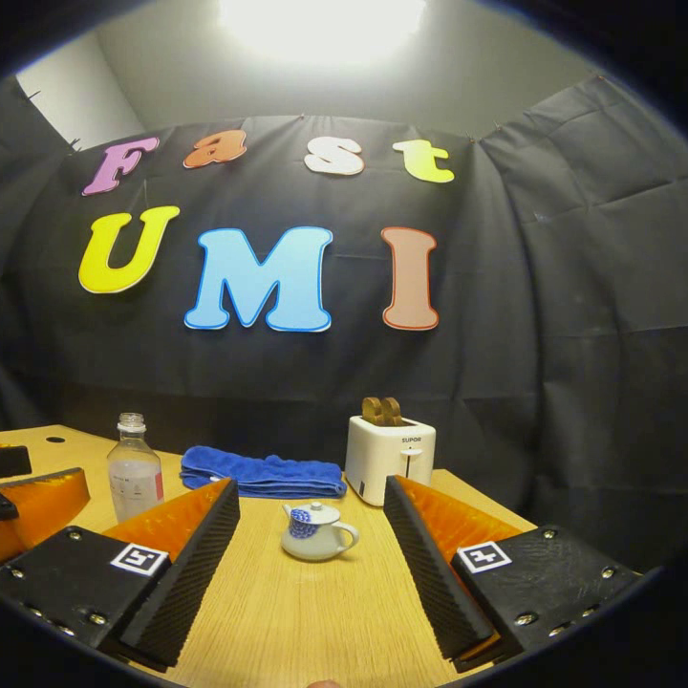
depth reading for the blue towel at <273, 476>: 53.8 centimeters.
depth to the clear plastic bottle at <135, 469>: 23.8 centimeters.
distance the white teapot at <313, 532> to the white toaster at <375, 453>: 21.8 centimeters.
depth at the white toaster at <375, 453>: 47.4 centimeters.
